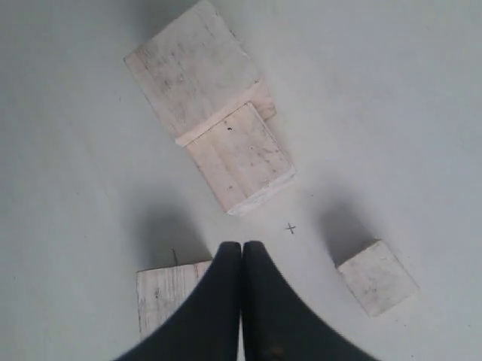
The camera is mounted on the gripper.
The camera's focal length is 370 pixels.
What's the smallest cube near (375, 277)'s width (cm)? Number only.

3.7

